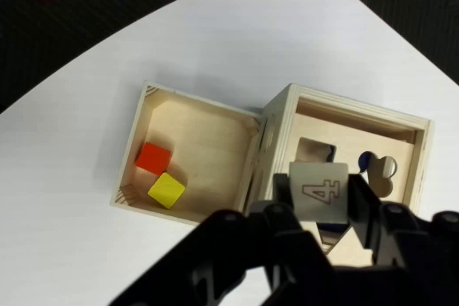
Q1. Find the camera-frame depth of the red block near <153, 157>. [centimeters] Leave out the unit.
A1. 35.9

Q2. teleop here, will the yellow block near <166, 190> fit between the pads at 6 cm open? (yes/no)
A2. yes

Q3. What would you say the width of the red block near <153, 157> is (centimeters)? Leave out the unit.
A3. 3.3

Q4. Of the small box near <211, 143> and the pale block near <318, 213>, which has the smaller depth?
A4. pale block

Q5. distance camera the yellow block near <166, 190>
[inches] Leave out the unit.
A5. 14.2

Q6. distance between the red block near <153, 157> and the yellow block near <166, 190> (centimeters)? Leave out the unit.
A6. 3.9

